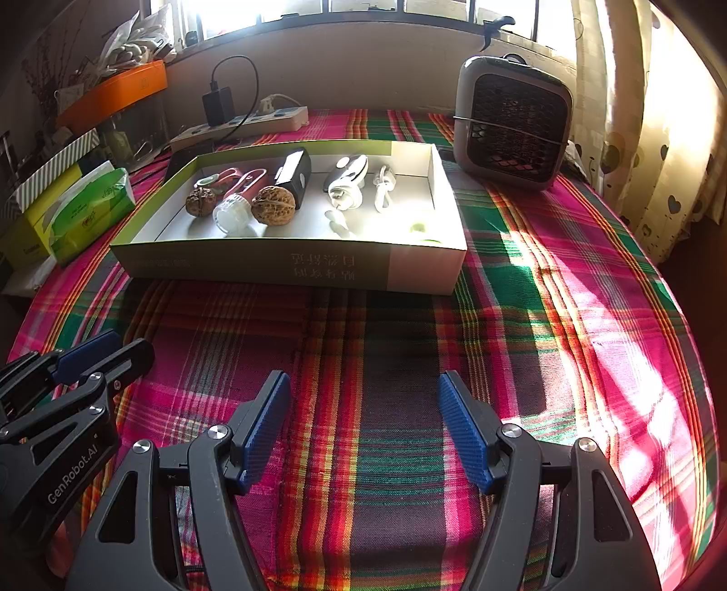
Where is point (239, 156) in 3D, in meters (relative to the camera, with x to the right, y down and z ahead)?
(-0.121, -0.147, 0.230)

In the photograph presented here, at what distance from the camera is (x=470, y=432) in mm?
76

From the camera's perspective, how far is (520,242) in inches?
7.35

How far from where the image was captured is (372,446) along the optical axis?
0.351ft

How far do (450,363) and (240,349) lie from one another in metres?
0.107

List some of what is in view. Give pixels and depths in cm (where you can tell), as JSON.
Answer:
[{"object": "small clear jar", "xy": [232, 212]}, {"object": "shallow cardboard box", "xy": [291, 268], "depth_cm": 14.6}]

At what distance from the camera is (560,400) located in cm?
11.2

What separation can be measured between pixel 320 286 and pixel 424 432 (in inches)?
3.74

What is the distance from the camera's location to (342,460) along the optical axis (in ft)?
0.337

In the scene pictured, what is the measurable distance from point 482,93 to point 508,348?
0.728ft

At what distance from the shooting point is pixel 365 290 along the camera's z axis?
15.7 cm

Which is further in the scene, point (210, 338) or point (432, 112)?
point (432, 112)

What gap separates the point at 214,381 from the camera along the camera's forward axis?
12.4 cm

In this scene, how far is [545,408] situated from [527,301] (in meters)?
0.069

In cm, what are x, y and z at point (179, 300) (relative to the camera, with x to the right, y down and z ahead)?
(-11.9, -0.3, 15.5)

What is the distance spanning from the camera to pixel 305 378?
0.126 m

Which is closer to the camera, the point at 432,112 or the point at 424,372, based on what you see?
the point at 424,372

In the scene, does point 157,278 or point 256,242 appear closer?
point 256,242
